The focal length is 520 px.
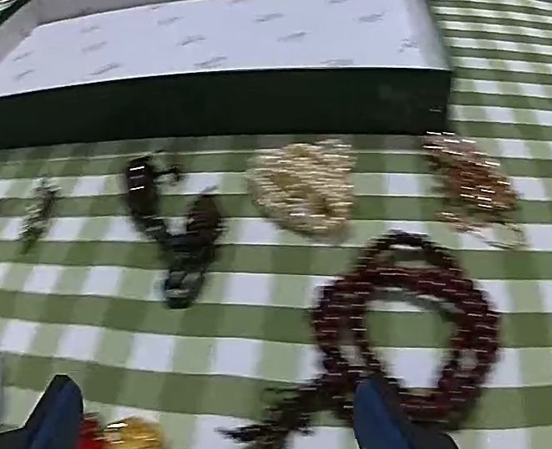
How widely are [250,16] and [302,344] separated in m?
0.270

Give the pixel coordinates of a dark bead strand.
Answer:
(402, 319)

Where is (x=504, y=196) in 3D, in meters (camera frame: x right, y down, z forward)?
(0.094, -0.012, 0.196)

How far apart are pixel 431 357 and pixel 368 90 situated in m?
0.123

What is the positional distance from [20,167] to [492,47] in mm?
295

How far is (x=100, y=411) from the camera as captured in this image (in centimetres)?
15.1

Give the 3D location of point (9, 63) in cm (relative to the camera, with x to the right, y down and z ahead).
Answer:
(-21.0, -13.3, 36.1)

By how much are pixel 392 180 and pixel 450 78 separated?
0.179 ft

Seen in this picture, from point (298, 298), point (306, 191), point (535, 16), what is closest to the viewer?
point (298, 298)

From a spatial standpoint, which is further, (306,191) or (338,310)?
(306,191)

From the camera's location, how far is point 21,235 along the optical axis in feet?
0.689

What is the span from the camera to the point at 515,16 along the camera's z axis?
0.338 meters

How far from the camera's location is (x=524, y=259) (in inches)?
7.08

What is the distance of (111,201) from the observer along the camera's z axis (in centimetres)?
22.5

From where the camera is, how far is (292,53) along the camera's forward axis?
0.304m

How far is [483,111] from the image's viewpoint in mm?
250

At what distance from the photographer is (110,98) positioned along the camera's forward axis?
238 millimetres

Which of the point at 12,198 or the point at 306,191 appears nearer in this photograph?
the point at 306,191
